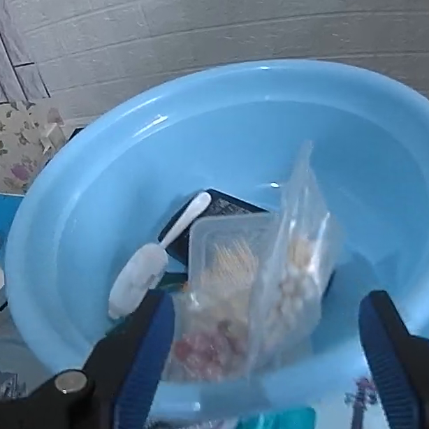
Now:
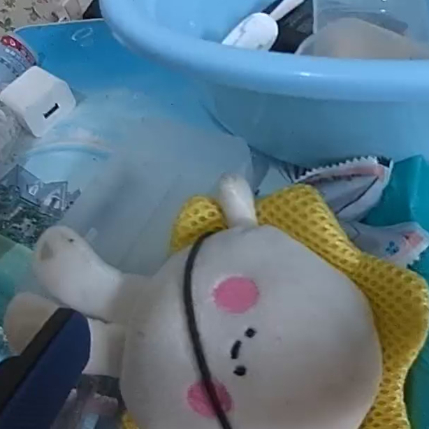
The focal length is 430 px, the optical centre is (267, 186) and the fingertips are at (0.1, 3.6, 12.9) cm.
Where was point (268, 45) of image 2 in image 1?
[160, 274]
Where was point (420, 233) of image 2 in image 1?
out of view
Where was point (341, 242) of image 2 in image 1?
out of view
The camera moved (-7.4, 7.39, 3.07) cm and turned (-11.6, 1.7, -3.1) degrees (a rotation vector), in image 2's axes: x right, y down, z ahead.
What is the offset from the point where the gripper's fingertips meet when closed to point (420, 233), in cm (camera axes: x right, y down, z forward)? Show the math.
Same point in image 1: out of view, so can't triangulate
Estimated depth ≈ 15.0 cm
Right of the camera ≈ 5.6 cm
Down from the camera ≈ 1.7 cm
Offset = (right, down, depth) − fingertips = (5.6, 1.7, 15.0) − (0.1, 3.6, 12.9) = (5.5, -1.9, 2.1) cm
If I closed now, would that point be between the fingertips? no
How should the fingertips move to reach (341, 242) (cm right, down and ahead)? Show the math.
Same point in image 1: out of view, so can't triangulate
Estimated depth ≈ 14.0 cm
Right of the camera = (x − centre x) × depth / focal length = (341 − 267) × 14.0 / 430 = 2.4 cm
Down from the camera = (y − centre y) × depth / focal length = (242 − 186) × 14.0 / 430 = 1.8 cm
Offset = (right, down, depth) − fingertips = (2.4, 1.8, 14.0) − (0.1, 3.6, 12.9) = (2.3, -1.8, 1.1) cm
If I closed now, would that point be between the fingertips? maybe
